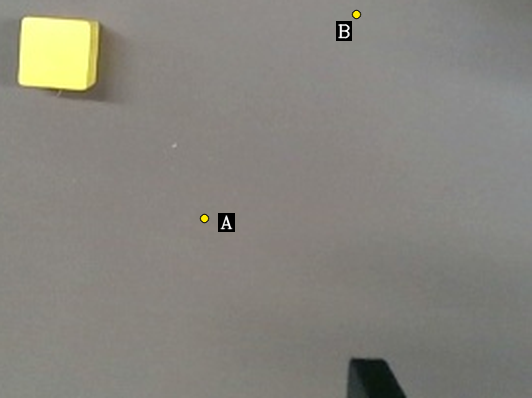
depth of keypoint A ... 60.7 centimeters
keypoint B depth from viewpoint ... 58.2 centimeters
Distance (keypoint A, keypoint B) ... 19.8 centimeters
